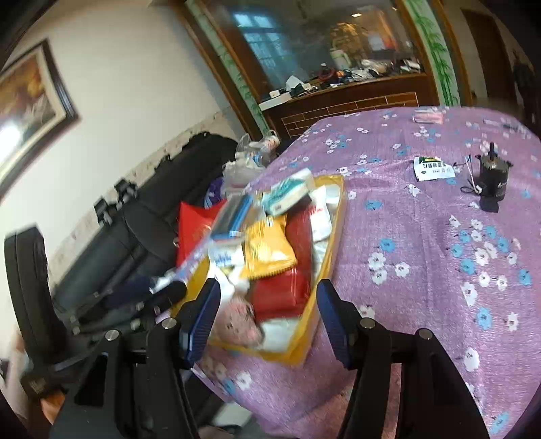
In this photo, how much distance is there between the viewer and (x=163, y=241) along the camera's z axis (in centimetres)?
100.2

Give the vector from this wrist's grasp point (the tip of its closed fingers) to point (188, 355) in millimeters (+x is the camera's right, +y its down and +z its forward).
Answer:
(-31, 12, -65)

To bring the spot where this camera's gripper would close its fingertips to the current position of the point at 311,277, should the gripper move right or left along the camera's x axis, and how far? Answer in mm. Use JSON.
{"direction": "right", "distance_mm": 46}

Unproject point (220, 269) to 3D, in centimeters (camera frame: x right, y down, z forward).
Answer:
(-6.2, 5.4, 26.3)

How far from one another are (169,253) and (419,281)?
106.0cm

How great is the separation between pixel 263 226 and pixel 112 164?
1.303 m

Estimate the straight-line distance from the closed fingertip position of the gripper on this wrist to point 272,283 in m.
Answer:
0.086

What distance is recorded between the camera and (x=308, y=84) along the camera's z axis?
3.642 feet

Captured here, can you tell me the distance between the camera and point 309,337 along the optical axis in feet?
0.525

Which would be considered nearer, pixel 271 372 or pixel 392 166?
pixel 271 372

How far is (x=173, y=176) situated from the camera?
3.842ft

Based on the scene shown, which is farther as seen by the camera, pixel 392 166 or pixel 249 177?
pixel 249 177

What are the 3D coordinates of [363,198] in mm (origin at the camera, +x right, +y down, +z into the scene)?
(156, -50, 313)

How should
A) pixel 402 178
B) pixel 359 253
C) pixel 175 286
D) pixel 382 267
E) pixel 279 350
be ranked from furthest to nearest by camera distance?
pixel 402 178 → pixel 359 253 → pixel 382 267 → pixel 279 350 → pixel 175 286

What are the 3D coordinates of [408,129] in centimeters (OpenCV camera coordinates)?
(37.8, -26.8, 41.9)

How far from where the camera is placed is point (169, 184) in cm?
113.9

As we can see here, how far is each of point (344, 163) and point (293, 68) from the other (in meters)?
1.277

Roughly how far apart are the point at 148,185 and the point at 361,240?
1220 mm

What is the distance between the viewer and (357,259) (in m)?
0.237

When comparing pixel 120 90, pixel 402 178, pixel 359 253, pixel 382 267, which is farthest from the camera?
pixel 120 90

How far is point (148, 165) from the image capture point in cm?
119.6

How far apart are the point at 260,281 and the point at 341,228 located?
13.2 centimetres

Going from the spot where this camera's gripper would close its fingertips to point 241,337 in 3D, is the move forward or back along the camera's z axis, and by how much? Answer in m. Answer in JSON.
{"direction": "forward", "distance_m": 0.059}

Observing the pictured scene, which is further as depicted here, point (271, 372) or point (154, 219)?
point (154, 219)

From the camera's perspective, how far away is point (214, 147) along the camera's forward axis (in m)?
1.362

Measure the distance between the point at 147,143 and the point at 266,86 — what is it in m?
0.983

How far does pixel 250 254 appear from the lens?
23.3 centimetres
